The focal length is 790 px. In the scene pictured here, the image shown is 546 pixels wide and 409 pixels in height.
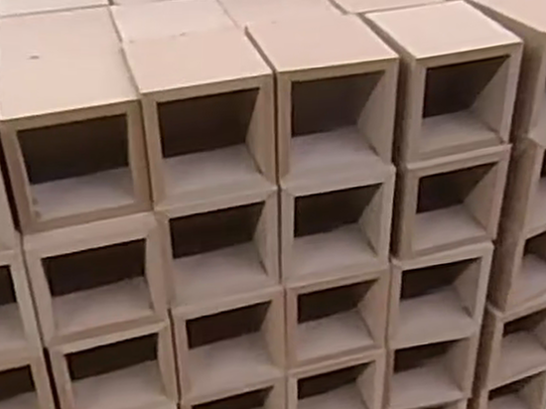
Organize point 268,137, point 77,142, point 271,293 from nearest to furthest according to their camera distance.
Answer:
point 268,137 < point 271,293 < point 77,142

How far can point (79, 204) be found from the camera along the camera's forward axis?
0.38 metres

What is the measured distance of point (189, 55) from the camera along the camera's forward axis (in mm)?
371

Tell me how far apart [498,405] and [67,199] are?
14.16 inches

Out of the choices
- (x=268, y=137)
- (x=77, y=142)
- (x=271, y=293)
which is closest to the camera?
(x=268, y=137)

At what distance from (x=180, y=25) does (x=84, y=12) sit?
0.06m

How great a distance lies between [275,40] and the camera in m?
0.39

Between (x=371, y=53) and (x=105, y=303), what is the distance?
18.2 cm

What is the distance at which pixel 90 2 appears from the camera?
44.5 centimetres

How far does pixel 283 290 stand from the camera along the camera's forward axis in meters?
0.42

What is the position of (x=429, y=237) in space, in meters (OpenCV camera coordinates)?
(0.092, 0.019, 0.463)

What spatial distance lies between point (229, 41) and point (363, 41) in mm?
66

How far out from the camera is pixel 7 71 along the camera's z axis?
36.8cm

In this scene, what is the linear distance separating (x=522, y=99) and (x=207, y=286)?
195mm

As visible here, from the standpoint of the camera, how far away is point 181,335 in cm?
41.5

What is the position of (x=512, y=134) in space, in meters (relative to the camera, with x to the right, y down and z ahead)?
(0.133, -0.039, 0.431)

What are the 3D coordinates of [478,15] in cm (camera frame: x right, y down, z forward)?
(11.0, -10.1, 41.0)

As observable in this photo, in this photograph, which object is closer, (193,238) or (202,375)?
(202,375)

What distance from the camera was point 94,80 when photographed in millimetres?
359

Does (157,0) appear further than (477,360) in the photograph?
No

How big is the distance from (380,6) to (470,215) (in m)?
0.13

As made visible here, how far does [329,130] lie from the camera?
420 millimetres
